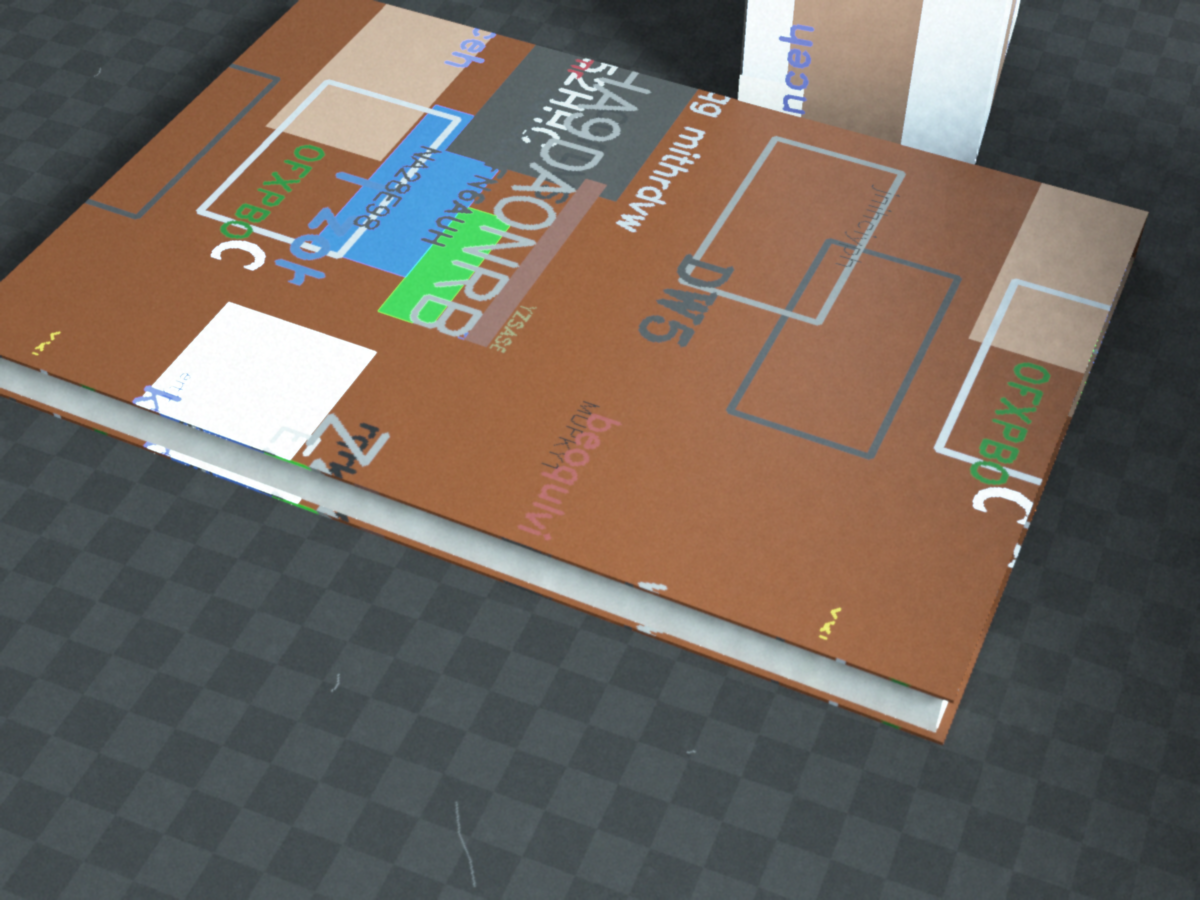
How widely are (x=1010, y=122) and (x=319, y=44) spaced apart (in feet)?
0.59

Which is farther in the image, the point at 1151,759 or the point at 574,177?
the point at 574,177

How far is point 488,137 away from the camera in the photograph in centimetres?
43.2

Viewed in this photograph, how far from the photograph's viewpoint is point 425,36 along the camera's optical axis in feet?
1.51

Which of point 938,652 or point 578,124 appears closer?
point 938,652

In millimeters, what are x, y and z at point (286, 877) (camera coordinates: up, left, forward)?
(-74, 54, 308)

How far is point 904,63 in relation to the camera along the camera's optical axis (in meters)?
0.43

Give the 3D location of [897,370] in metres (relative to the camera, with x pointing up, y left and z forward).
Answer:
(0.017, -0.063, 0.376)

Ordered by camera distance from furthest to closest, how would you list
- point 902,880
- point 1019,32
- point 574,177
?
point 1019,32 → point 574,177 → point 902,880

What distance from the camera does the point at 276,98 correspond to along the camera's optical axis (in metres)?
0.44

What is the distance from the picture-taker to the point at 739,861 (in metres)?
0.31

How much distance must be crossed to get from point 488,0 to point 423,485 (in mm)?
198

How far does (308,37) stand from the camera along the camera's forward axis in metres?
0.46

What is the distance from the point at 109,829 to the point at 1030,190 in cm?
25.0

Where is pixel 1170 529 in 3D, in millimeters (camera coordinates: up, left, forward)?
(-16, -117, 365)

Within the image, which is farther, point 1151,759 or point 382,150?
point 382,150

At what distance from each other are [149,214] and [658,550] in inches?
6.02

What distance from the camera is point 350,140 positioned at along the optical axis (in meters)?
0.43

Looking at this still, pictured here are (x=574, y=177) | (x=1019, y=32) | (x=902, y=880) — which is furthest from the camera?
(x=1019, y=32)

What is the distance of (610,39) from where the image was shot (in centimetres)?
48.6

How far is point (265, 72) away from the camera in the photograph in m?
0.45

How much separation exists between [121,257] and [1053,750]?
8.92 inches

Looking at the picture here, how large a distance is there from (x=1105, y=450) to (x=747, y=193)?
0.334ft
